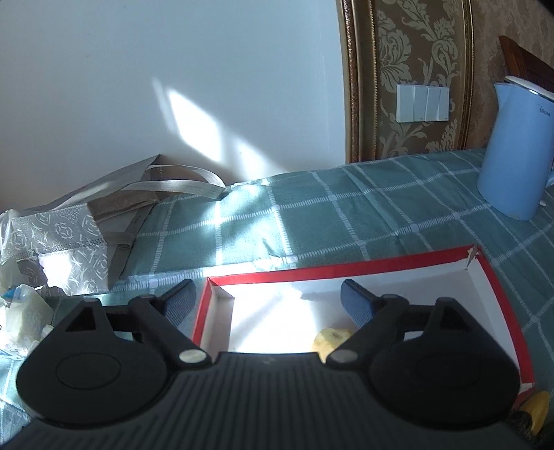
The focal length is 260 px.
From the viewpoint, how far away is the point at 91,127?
0.479m

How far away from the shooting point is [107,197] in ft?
1.388

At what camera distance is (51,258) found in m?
0.275

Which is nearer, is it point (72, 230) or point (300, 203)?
point (72, 230)

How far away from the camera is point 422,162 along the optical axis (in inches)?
17.65

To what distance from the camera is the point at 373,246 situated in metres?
0.307

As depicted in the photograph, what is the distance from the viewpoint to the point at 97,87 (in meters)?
0.427

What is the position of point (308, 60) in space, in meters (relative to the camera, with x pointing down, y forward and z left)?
(-0.345, 0.476, -0.086)

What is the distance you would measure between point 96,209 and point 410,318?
52.5cm

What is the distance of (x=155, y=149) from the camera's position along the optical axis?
1.809 feet

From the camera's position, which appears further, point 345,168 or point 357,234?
point 345,168

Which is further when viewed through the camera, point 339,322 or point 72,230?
point 72,230

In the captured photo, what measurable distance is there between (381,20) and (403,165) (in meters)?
0.309

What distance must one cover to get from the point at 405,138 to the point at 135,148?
2.111ft

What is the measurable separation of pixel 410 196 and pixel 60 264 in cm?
55.2

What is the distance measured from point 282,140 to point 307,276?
1.367 feet

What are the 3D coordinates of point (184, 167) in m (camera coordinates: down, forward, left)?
(-0.102, 0.473, 0.163)

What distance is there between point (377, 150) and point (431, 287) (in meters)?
0.390

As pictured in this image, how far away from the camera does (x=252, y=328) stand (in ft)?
0.795

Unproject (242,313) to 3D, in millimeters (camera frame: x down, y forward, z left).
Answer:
(97, 256, 27)

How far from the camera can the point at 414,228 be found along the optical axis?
0.317 m

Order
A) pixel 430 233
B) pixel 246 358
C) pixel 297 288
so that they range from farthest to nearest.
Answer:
pixel 430 233, pixel 297 288, pixel 246 358

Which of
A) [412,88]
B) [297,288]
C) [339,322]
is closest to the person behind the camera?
[339,322]
